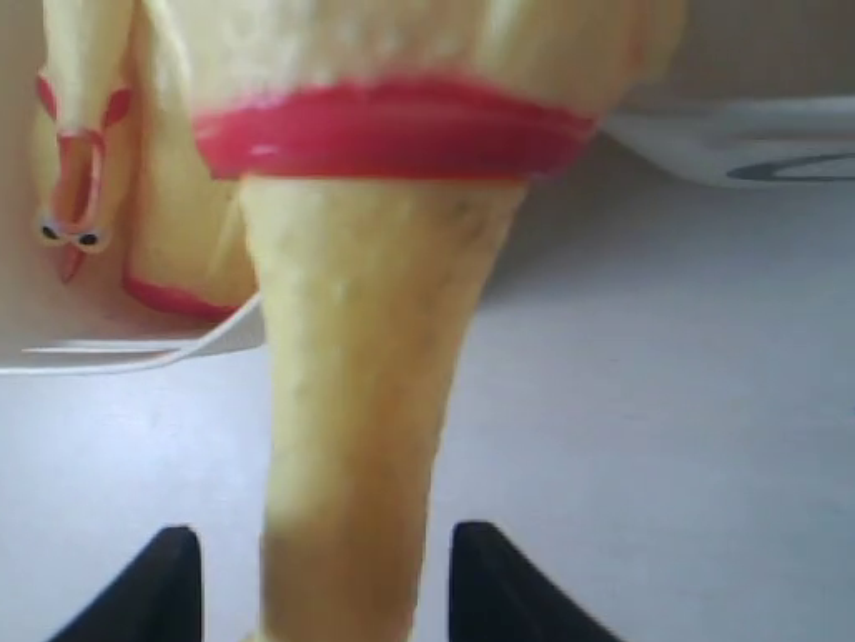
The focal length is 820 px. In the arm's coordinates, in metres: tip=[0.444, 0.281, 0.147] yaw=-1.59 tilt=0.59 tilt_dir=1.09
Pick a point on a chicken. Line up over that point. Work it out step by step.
Chicken: at (385, 132)
Going straight down, the gripper lands at: (322, 582)
Error right in the image ~ 0.014 m
Error up in the image ~ 0.062 m
Image right, in the arm's axes = (cos(yaw), sin(yaw)) = (cos(-1.59), sin(-1.59)) = (-0.019, -1.000)
Image up, in the arm's axes = (-sin(yaw), cos(yaw)) = (1.000, -0.019)
Move = error right * image right + error up * image up = 0.014 * (-0.019, -1.000) + 0.062 * (1.000, -0.019) = (0.062, -0.015) m
New position = tip + move = (0.444, 0.281) + (0.062, -0.015) = (0.506, 0.266) m
Length of the move = sqrt(0.062**2 + (-0.015)**2) = 0.064 m
Lined up to begin with (within 0.02 m)? 0.064 >= 0.02, so no
